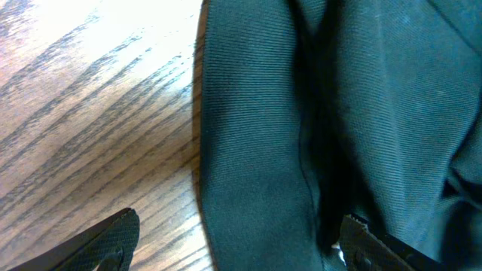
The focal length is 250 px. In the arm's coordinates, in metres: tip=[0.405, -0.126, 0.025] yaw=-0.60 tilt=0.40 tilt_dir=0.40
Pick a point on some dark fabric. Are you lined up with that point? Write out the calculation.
Dark fabric: pixel (409, 41)
Going straight down, the gripper lands at: (228, 198)
Error right in the picture ≈ 0.085 m
Error up in the picture ≈ 0.076 m
Picture right, in the arm's axes = (cos(yaw), sin(yaw)) = (cos(-0.60), sin(-0.60)) = (0.825, -0.565)
Picture up, in the arm's axes = (-sin(yaw), cos(yaw)) = (0.565, 0.825)
Move = error right · picture right + error up · picture up = 0.085 · (0.825, -0.565) + 0.076 · (0.565, 0.825) = (0.113, 0.015) m
Target = tip + move = (0.405, -0.126) + (0.113, 0.015) = (0.518, -0.111) m
Length of the move = √(0.113² + 0.015²) = 0.114 m
Lined up (within 0.02 m)? 0.114 ≥ 0.02, so no
